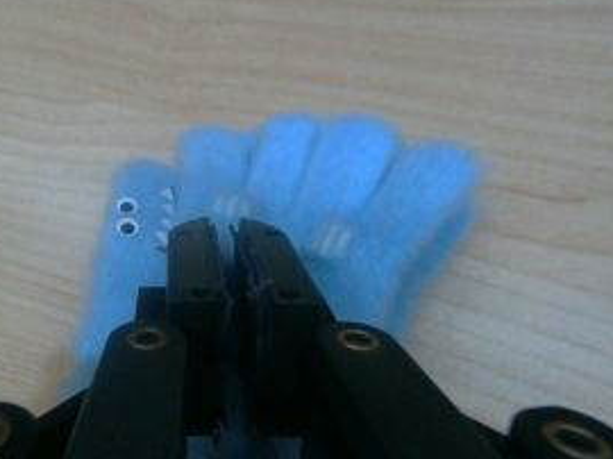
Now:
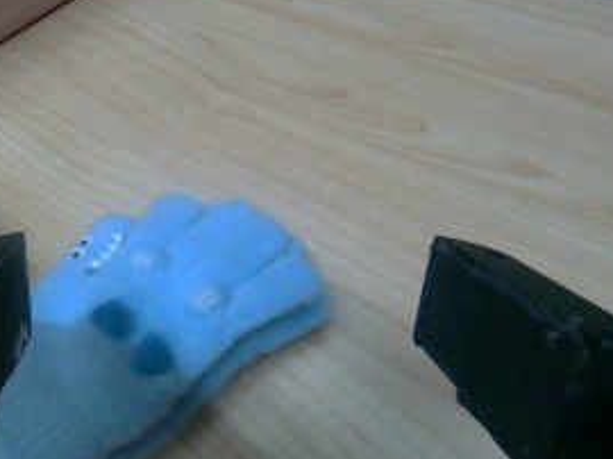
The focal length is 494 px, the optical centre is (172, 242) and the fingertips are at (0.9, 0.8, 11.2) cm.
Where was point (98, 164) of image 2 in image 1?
[68, 130]
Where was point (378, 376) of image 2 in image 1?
[556, 266]
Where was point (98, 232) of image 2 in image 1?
[138, 192]
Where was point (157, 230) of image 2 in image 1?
[214, 174]
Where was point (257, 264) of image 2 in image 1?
[377, 173]
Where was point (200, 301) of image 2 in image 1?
[329, 243]
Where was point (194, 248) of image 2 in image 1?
[280, 185]
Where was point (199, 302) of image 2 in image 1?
[328, 245]
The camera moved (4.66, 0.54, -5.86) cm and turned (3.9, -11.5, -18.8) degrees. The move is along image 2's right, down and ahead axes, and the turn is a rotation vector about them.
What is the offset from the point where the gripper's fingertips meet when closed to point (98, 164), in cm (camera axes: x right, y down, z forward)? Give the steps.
Same point in image 1: (68, 130)
Lens distortion: small
Without the rotation = (68, 130) rotated by (-3.9, 11.5, 18.8) degrees = (202, 155)
Shift in x = 202 - 98 = 104 px
Pixels from centre = 202 - 172 = 30 px
Depth = (focal length * move right - pixels from centre * move ahead) / shift = (494 * 4.66 - 30 * (-5.86)) / 104 = (2302.04 - (-175.8)) / 104 = 2477.84 / 104 = 23.8 cm
Right of the camera = (x - centre x) * depth / focal length = (98 - 172) * 23.8 / 494 = -3.6 cm
Down from the camera = (y - centre y) * depth / focal length = (164 - 242) * 23.8 / 494 = -3.8 cm
Offset = (right, down, depth) - fingertips = (-3.6, -3.8, 23.8) - (0.9, 0.8, 11.2) = (-4.5, -4.6, 12.6) cm
Between the fingers? no
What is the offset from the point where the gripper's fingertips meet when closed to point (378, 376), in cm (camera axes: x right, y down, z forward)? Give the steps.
Same point in image 1: (556, 266)
Lens distortion: small
Without the rotation = (556, 266) rotated by (-3.9, 11.5, 18.8) degrees = (711, 477)
Shift in x = 711 - 378 = 333 px
Pixels from centre = 711 - 172 = 539 px
Depth = (focal length * move right - pixels from centre * move ahead) / shift = (494 * 4.66 - 539 * (-5.86)) / 333 = (2302.04 - (-3158.54)) / 333 = 5460.58 / 333 = 16.4 cm
Right of the camera = (x - centre x) * depth / focal length = (378 - 172) * 16.4 / 494 = 6.8 cm
Down from the camera = (y - centre y) * depth / focal length = (376 - 242) * 16.4 / 494 = 4.4 cm
Offset = (right, down, depth) - fingertips = (6.8, 4.4, 16.4) - (0.9, 0.8, 11.2) = (5.9, 3.6, 5.2) cm
Between the fingers? no
